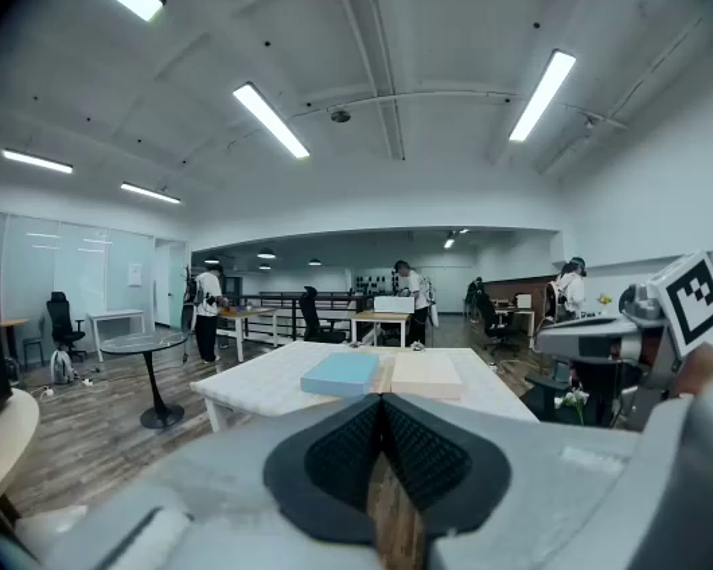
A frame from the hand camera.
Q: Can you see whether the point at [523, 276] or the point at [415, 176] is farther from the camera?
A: the point at [523, 276]
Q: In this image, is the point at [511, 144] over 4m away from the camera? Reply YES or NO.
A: NO
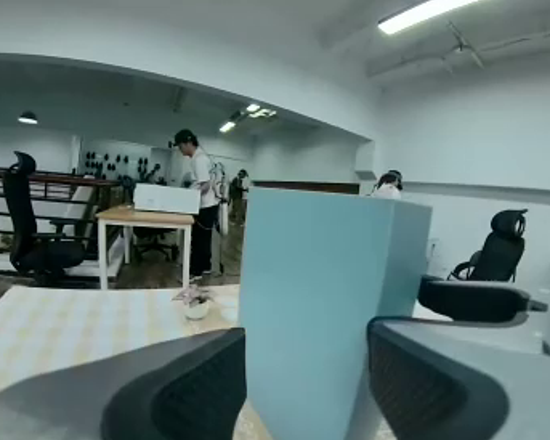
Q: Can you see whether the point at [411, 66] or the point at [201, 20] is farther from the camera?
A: the point at [411, 66]
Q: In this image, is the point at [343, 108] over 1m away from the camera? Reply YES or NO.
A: YES
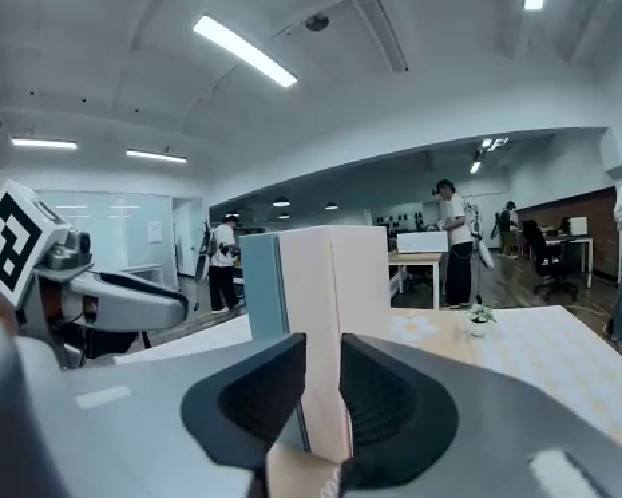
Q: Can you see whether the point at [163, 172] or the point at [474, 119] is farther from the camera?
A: the point at [163, 172]
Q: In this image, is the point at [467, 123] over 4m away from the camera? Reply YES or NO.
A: NO
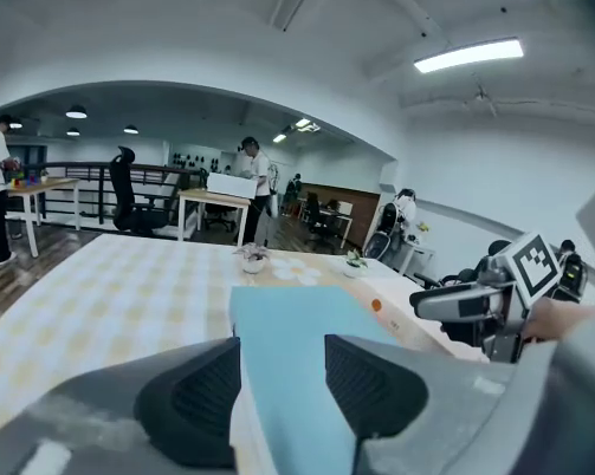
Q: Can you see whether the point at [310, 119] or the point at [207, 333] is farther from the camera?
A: the point at [310, 119]
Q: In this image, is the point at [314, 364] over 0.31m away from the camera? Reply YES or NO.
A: NO
